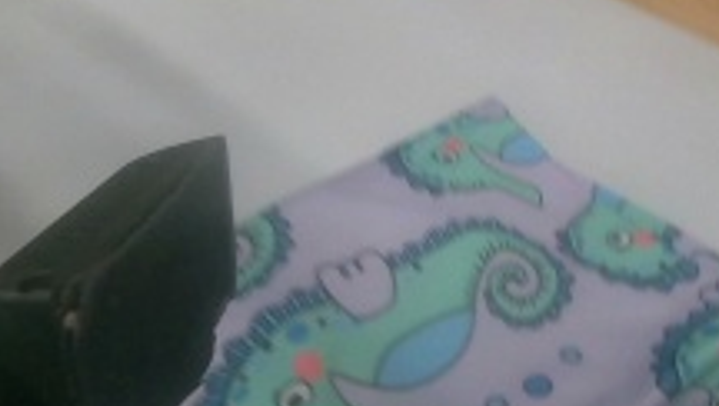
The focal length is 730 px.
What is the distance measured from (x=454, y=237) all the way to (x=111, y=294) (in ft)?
0.579

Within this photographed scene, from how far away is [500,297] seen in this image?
228 mm

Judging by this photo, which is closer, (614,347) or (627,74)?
(614,347)

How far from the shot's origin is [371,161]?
26.3 centimetres

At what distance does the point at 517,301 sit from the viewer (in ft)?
0.749

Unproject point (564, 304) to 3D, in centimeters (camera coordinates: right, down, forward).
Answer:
(6.6, 3.3, 22.9)

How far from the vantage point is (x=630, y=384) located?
200mm

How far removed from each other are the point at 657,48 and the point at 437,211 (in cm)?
18.9

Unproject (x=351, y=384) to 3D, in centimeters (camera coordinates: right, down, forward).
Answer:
(-0.1, 4.8, 20.1)

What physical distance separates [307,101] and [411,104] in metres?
0.047

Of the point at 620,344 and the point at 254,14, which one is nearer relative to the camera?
the point at 620,344

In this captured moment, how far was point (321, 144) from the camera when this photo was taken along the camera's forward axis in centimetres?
31.2

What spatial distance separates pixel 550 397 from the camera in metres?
0.201

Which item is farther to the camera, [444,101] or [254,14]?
[254,14]

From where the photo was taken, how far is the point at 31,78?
345 millimetres

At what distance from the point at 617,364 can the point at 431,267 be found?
0.063 metres

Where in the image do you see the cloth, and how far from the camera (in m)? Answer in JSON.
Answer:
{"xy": [457, 351], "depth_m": 0.214}

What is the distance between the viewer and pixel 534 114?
1.056 feet
